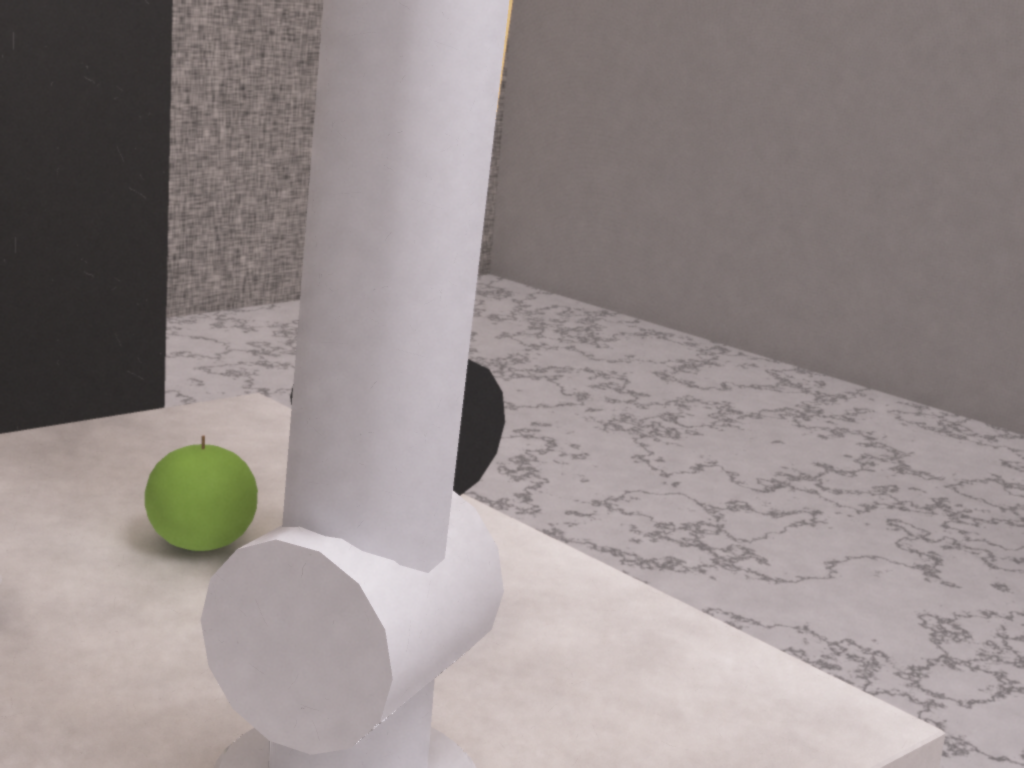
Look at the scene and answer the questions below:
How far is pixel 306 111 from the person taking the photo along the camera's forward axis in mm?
4728

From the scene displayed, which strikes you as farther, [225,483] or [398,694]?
[225,483]

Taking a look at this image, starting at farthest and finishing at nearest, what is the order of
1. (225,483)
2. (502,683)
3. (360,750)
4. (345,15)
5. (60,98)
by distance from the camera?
(60,98) → (225,483) → (502,683) → (360,750) → (345,15)

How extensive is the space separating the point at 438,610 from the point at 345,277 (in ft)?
0.558

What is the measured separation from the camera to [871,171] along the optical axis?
436.1cm

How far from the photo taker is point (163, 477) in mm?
1078

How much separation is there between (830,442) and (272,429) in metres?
2.761

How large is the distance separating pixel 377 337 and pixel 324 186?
0.231 ft

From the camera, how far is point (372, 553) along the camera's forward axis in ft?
2.279

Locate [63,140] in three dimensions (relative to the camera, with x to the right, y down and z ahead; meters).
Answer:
(-0.452, -0.245, 1.496)

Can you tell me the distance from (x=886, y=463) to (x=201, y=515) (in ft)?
9.775

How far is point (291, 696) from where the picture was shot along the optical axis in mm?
703

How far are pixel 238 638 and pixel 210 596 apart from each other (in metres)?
0.024

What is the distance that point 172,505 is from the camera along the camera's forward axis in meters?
1.071

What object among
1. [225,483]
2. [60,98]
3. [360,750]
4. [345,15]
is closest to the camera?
[345,15]

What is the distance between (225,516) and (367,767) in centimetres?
38.6

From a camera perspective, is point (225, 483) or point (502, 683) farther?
point (225, 483)

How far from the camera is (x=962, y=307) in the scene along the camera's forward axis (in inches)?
166.25

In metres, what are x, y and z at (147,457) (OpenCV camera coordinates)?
(-0.316, 0.064, 1.288)

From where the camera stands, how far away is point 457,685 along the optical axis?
945 mm

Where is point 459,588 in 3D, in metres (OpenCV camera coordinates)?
(-0.026, 0.101, 0.733)

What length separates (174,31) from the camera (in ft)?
14.143

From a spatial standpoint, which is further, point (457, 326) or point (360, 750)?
point (360, 750)
